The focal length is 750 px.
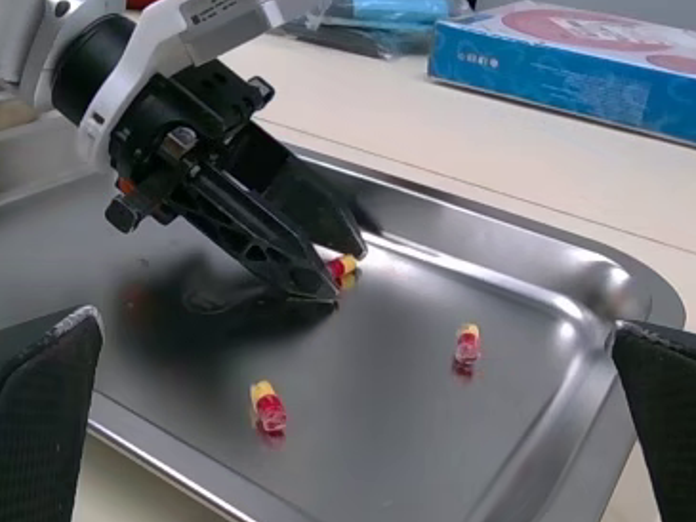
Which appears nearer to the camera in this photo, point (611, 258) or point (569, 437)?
point (569, 437)

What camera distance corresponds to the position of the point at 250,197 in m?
0.279

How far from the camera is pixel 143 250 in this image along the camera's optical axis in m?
0.319

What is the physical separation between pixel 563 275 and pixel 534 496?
126 millimetres

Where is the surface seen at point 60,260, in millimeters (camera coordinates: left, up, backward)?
(120, 0, -303)

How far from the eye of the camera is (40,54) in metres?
0.284

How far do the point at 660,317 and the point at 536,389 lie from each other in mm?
59

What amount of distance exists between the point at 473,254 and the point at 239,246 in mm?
109

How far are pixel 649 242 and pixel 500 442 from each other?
0.194 meters

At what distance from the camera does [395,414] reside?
243mm

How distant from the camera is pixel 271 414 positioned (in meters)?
0.225

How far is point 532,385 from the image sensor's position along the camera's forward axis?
0.871 feet

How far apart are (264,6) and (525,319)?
15.7 cm

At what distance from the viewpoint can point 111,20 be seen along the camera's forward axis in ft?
0.935

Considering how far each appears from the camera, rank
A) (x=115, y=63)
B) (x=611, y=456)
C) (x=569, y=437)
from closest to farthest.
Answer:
(x=611, y=456) → (x=569, y=437) → (x=115, y=63)

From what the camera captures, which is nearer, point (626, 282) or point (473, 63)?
point (626, 282)

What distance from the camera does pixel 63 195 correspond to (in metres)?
0.354

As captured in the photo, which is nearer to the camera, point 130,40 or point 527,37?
point 130,40

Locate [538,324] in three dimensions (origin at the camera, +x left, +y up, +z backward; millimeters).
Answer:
(-76, -26, -303)

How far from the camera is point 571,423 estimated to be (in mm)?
248

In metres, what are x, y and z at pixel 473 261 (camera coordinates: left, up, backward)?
(-0.055, -0.001, -0.335)

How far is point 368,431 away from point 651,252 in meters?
0.210

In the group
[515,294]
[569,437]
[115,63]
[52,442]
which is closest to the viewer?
[52,442]
